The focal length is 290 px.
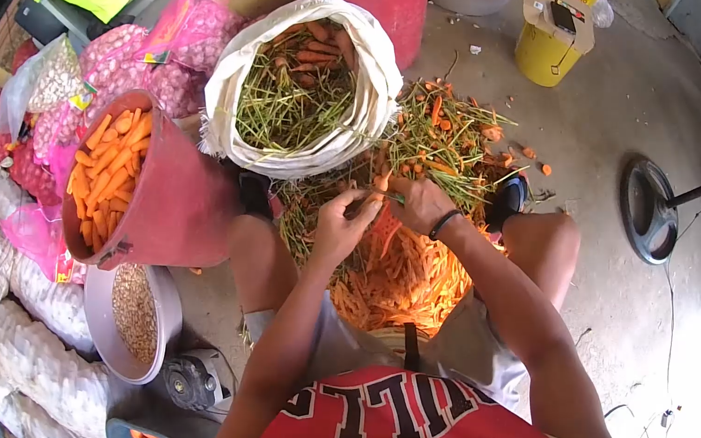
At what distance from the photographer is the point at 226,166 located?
0.867 m

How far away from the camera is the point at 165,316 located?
789mm

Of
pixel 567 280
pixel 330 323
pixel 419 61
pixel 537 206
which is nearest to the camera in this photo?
pixel 567 280

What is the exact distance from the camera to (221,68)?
0.575m

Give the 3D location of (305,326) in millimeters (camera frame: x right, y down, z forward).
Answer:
(-68, 160, 402)

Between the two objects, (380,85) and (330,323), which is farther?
(380,85)

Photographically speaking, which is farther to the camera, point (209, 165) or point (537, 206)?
point (537, 206)

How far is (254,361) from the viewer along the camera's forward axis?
13.52 inches

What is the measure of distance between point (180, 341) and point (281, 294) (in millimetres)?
754

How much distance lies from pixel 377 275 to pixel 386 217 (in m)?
0.172

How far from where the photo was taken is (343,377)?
374mm

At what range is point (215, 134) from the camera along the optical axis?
0.712 meters

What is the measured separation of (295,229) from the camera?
3.069ft

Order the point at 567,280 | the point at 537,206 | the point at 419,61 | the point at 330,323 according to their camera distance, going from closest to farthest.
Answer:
1. the point at 567,280
2. the point at 330,323
3. the point at 537,206
4. the point at 419,61

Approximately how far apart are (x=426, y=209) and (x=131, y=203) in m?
0.556

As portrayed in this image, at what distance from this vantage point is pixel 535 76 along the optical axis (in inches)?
34.58

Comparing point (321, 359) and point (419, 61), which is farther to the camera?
point (419, 61)

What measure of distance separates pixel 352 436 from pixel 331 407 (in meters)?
0.046

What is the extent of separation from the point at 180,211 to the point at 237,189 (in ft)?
1.014

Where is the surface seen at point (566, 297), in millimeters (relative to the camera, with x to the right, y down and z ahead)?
(809, 300, 821)

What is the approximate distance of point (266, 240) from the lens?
487mm

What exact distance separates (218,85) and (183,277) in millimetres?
741

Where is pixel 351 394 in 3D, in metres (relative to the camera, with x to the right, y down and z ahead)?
(-0.002, 0.238, 0.336)
